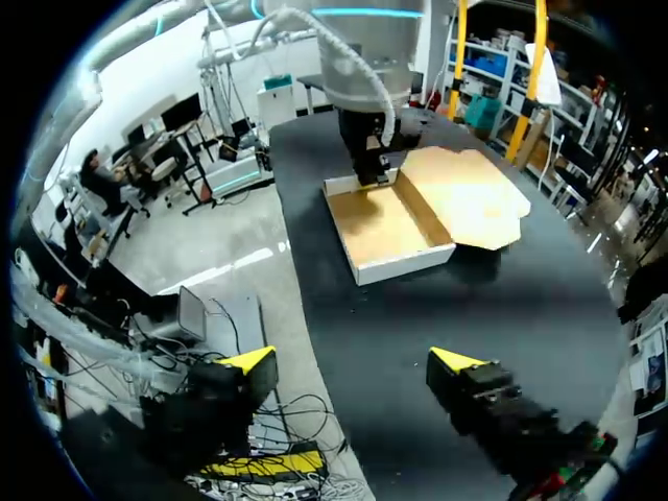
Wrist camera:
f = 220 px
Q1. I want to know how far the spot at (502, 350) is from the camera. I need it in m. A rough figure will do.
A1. 0.23m

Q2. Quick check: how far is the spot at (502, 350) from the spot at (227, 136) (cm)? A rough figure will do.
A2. 204cm

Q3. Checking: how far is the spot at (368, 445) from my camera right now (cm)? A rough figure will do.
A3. 18cm

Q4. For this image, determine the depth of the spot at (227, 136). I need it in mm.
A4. 1353mm

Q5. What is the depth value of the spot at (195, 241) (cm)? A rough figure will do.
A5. 136cm

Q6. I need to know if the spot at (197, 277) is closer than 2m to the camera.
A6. Yes

